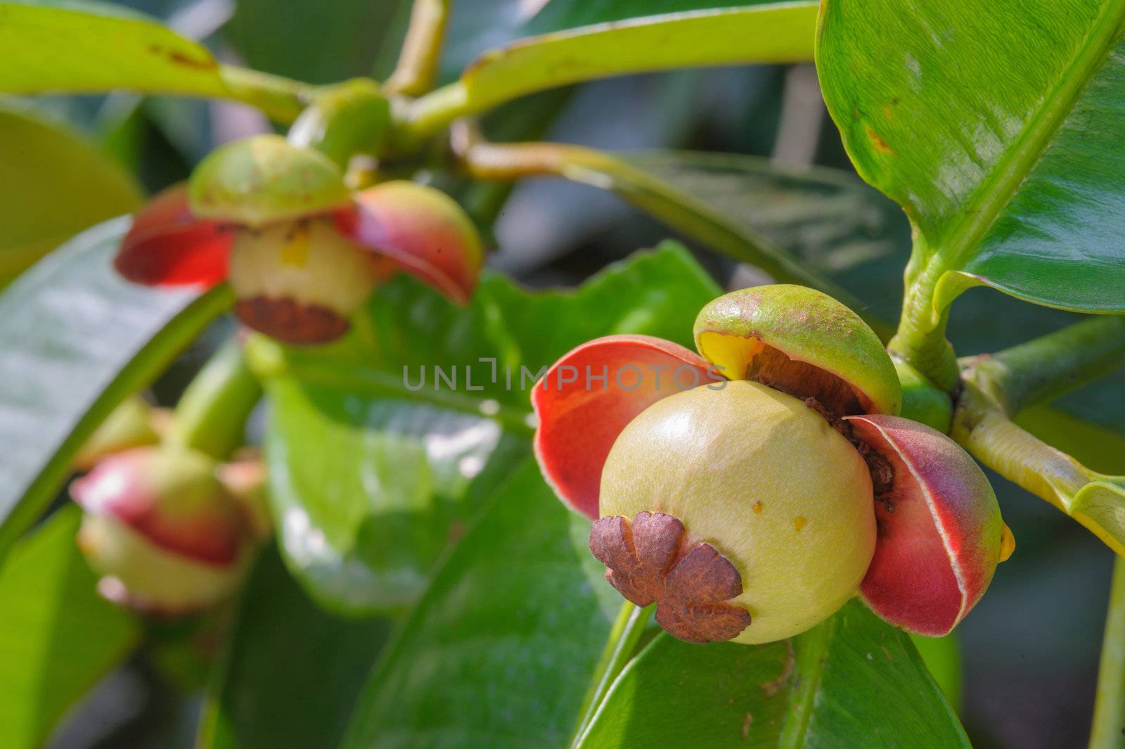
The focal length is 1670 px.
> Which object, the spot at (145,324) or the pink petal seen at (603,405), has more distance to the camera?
the spot at (145,324)
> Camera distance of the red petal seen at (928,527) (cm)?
around 14.3 centimeters
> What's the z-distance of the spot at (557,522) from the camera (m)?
around 0.187 meters
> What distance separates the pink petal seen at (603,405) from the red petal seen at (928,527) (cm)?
around 3.3 centimeters
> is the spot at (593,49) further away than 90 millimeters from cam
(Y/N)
Y
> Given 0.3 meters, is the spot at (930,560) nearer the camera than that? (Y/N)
Y
